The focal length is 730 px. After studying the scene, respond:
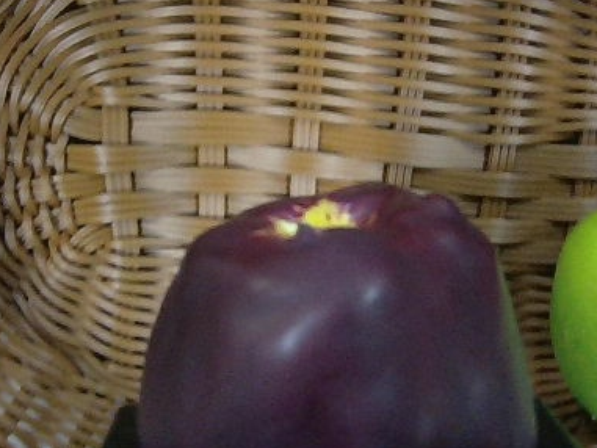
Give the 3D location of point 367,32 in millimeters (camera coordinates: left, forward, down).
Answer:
(-23, 237, -63)

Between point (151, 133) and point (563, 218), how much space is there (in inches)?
5.68

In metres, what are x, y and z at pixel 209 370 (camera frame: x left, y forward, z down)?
(0.016, 0.133, 0.026)

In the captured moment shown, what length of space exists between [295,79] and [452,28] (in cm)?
5.5

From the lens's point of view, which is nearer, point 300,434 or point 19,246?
point 300,434

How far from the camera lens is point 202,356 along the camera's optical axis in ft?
0.442

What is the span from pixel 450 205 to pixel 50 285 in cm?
14.6

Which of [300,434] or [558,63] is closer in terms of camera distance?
[300,434]

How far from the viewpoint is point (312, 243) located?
0.142m

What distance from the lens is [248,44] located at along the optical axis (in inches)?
9.21

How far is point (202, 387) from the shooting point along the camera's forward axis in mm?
133

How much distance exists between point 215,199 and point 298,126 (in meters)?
0.037

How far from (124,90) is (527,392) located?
6.08 inches

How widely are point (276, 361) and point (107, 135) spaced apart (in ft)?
0.439

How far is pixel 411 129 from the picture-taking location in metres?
0.245

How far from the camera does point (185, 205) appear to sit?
9.65 inches

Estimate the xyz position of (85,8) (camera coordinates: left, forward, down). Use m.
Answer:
(0.069, 0.228, -0.069)

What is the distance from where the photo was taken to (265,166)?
0.796 ft

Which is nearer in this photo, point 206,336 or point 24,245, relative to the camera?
point 206,336

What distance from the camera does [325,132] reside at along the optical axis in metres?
0.243

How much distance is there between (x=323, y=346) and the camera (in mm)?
130
